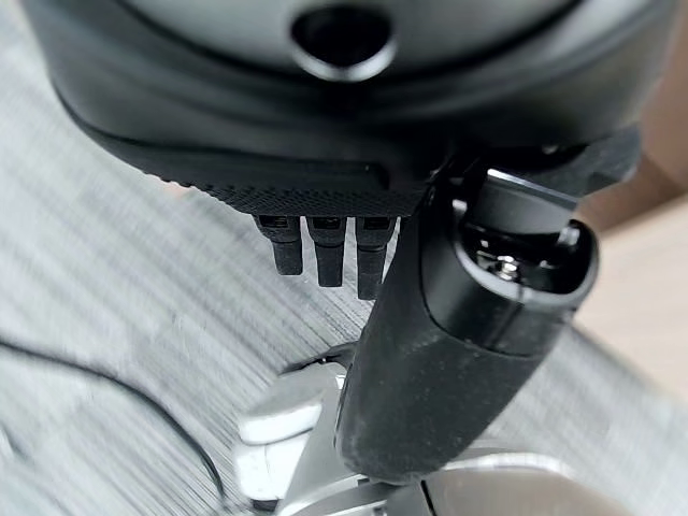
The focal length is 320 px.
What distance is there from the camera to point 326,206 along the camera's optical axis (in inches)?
3.21

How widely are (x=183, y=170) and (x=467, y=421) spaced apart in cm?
7.9

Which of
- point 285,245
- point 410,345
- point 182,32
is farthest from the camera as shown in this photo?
point 285,245

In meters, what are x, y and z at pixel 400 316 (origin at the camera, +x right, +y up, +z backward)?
(0.008, -0.009, -0.066)

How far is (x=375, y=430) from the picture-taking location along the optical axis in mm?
89

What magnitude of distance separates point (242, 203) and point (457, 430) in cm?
7.7

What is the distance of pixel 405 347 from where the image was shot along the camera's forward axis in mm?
66

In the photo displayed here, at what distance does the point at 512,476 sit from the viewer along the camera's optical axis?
0.137m

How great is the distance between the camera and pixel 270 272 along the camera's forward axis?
1.878 feet

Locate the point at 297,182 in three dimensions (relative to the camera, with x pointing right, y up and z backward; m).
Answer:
(-0.012, 0.017, -0.063)

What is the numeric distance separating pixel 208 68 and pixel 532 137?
47 millimetres

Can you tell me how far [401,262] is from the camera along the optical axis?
0.066 metres

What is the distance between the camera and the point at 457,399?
67mm

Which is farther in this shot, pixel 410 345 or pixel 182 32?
pixel 410 345

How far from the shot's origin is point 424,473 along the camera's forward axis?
0.099 m

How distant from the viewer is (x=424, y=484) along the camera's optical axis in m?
0.133

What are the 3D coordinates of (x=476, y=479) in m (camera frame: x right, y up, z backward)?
(0.049, -0.087, -0.136)

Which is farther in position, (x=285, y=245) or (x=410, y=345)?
(x=285, y=245)

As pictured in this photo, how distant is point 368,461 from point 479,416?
0.161 ft

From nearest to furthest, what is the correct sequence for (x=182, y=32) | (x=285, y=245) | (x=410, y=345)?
(x=182, y=32)
(x=410, y=345)
(x=285, y=245)

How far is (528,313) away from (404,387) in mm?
32

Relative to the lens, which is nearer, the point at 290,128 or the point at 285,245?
the point at 290,128

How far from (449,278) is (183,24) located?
0.051 m
